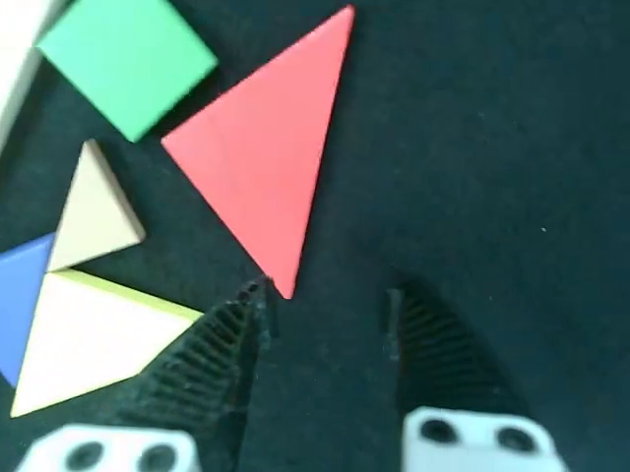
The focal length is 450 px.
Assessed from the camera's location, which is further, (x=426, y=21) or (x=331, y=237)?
(x=331, y=237)

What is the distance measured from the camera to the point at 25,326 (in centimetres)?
15.9

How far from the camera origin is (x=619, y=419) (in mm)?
206

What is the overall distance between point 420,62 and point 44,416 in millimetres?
200

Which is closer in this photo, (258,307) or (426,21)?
(258,307)

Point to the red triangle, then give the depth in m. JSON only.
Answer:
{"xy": [267, 167], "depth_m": 0.145}

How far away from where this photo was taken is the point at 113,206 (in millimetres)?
145

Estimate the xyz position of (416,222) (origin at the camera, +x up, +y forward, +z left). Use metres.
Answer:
(0.002, 0.164, -0.040)

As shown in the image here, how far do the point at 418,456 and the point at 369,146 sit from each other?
10.4 centimetres

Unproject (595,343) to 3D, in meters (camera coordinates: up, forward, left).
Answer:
(-0.048, 0.189, -0.121)

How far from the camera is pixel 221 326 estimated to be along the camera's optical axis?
10.6 centimetres

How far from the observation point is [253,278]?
16.8cm

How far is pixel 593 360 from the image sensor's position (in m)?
0.19

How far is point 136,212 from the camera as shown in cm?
15.6

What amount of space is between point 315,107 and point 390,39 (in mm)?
32

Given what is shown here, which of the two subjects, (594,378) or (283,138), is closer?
(283,138)

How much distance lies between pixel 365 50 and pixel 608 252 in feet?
0.40

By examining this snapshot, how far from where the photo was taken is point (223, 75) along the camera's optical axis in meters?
0.14
